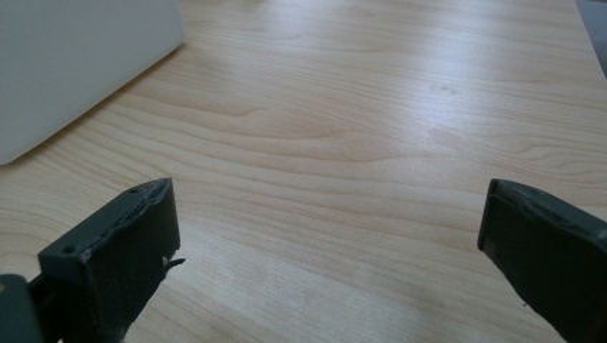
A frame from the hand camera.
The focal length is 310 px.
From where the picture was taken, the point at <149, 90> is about 0.207 m away.
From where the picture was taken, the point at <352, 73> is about 0.216 m away.
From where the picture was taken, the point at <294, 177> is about 0.154 m away.
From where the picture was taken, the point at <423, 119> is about 0.182 m away.
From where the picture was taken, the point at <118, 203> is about 0.071 m away.
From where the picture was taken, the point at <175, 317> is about 0.111 m away.
